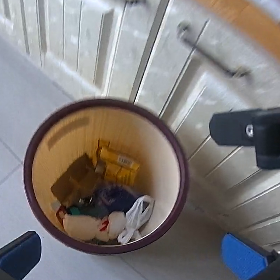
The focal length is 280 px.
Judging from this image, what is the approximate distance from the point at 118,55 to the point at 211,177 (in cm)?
28.8

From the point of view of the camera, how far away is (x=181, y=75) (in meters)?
0.407

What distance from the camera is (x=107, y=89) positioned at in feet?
1.851

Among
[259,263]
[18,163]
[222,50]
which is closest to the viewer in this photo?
[259,263]

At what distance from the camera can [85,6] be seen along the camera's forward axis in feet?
1.413

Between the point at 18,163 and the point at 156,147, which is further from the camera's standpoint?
the point at 18,163

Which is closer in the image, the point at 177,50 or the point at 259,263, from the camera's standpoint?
the point at 259,263

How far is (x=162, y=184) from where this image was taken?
487 millimetres

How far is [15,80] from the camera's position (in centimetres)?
73.5

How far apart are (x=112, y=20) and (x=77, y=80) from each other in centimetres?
23.5

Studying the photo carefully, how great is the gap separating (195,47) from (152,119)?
0.509 ft

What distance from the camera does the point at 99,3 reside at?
1.327 ft

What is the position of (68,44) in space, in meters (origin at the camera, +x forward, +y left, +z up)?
(0.543, 0.147, 0.204)

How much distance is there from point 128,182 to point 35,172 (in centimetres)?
20.7

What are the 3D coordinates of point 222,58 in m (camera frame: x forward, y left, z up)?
(0.334, -0.106, 0.107)

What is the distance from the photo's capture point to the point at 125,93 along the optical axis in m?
0.531

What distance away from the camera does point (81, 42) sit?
51.1 cm
